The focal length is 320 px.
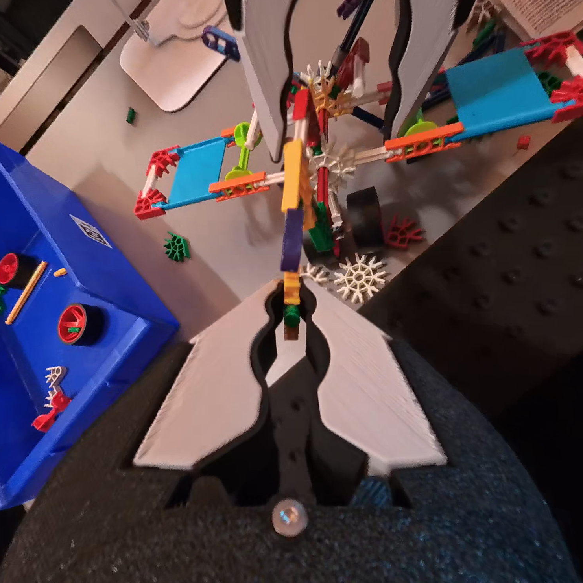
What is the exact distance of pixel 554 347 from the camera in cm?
16.5

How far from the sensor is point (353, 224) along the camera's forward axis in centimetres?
20.6

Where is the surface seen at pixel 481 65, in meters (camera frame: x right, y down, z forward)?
(0.103, -0.121, 0.179)

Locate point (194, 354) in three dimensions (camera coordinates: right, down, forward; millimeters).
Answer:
(-28, 18, 90)

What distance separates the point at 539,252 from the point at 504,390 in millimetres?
81

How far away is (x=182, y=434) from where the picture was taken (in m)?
0.067

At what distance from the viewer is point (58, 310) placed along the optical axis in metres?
0.362

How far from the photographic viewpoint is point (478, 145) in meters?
0.230

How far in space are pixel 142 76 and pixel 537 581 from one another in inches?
20.35

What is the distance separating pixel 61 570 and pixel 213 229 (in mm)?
281

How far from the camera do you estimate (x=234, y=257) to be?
0.288m

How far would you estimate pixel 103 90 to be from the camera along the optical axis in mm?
438

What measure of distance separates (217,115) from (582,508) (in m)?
0.409

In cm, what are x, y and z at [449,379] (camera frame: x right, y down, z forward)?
(9.3, 5.2, 18.0)

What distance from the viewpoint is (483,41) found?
0.245 m

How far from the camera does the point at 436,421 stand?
6.8cm

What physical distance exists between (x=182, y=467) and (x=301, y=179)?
0.111 metres
